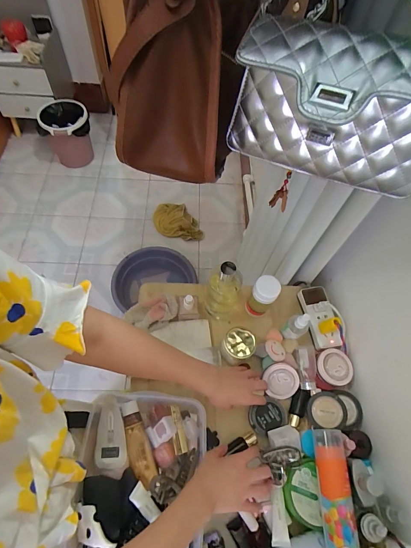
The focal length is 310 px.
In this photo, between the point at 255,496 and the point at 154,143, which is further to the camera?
the point at 255,496

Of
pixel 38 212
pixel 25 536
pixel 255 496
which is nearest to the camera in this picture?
pixel 25 536

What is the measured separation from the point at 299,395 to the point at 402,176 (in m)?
0.451

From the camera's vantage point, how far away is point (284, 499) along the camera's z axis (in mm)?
518

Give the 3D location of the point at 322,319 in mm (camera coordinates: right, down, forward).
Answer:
(259, 102, 688)

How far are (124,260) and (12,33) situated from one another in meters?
1.563

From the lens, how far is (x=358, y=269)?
66.8 cm

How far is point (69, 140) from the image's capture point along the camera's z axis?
2.080 metres

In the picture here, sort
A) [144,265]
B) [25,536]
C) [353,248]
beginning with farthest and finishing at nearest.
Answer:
[144,265] > [353,248] > [25,536]

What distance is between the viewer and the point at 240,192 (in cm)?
183.5

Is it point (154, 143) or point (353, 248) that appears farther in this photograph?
point (353, 248)

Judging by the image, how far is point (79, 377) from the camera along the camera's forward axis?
1291mm

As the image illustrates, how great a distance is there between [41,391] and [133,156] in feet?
0.947

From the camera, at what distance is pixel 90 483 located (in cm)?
49.0

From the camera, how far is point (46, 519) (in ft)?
1.172

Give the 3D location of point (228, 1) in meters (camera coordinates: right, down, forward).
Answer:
(0.029, -0.338, 0.393)

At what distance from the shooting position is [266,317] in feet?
2.367

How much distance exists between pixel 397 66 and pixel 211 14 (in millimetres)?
172

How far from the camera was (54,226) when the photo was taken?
66.45 inches

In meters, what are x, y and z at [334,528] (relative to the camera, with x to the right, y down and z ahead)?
(0.196, 0.386, 0.466)

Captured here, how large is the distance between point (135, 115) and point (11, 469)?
0.386 m

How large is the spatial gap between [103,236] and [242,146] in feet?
4.609
